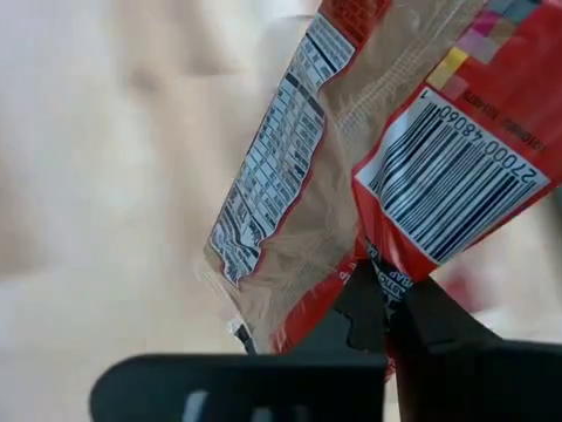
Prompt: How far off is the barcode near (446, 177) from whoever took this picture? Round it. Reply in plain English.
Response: The camera is separated from the barcode near (446, 177) by 9cm.

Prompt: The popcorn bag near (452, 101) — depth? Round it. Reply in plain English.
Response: Looking through the camera, the popcorn bag near (452, 101) is about 8cm away.

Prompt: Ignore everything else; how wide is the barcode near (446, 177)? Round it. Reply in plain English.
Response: Edge to edge, the barcode near (446, 177) spans 3cm.

